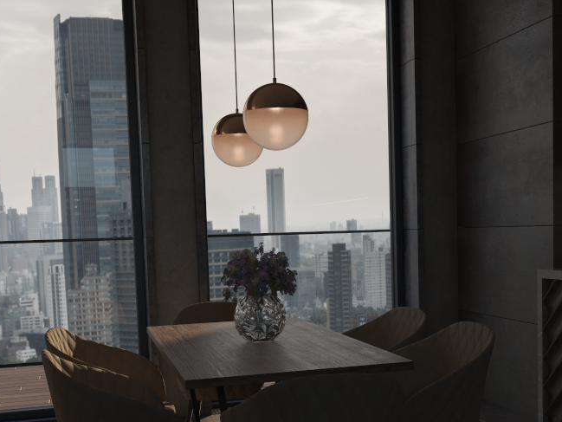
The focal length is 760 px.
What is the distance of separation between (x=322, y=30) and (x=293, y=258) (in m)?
1.65

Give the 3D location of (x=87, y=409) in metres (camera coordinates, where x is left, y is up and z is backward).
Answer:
(0.62, -0.64, -2.43)

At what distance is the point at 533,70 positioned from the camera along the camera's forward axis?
4629 mm

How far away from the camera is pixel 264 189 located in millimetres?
5501

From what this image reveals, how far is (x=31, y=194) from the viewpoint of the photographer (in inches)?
201

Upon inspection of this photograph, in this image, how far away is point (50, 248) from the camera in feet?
16.8

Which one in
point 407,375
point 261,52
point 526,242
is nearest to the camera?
point 407,375

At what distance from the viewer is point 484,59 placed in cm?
520

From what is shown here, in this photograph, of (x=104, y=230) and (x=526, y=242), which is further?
(x=104, y=230)

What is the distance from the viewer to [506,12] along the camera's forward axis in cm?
494

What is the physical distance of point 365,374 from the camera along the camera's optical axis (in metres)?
2.02

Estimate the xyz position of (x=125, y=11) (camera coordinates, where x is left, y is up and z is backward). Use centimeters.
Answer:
(102, 130, -527)

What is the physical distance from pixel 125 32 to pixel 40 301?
73.6 inches

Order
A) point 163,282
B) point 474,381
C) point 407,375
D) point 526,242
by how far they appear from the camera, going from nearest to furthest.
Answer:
point 474,381, point 407,375, point 526,242, point 163,282

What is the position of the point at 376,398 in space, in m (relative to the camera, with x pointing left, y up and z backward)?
(-0.26, -0.51, -2.03)

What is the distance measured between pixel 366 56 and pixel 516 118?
1.36 meters

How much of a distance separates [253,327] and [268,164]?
2594 millimetres

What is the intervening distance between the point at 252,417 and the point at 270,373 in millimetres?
370

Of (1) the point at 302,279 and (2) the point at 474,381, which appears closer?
(2) the point at 474,381

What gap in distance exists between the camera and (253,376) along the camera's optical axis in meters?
2.39

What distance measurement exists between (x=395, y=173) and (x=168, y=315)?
6.50 feet

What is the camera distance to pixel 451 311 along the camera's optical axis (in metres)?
5.55

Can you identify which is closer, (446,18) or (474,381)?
(474,381)
